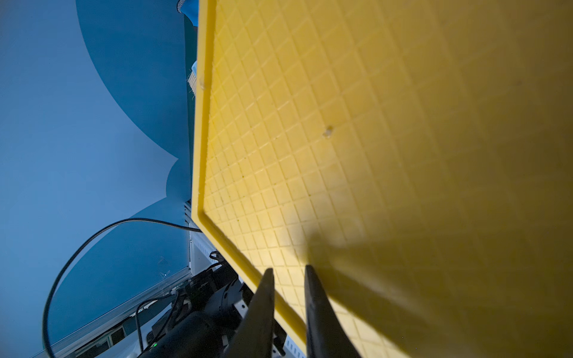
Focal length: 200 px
Relative to the camera, is the spot at (333, 179) nearer than the spot at (250, 259)? True or false?
=> True
Tell me if the spot at (426, 255) is beyond 10 cm from the camera. True or false?
=> False
Camera distance of the spot at (430, 44)? I need it in cm.
=> Approx. 5.1 cm
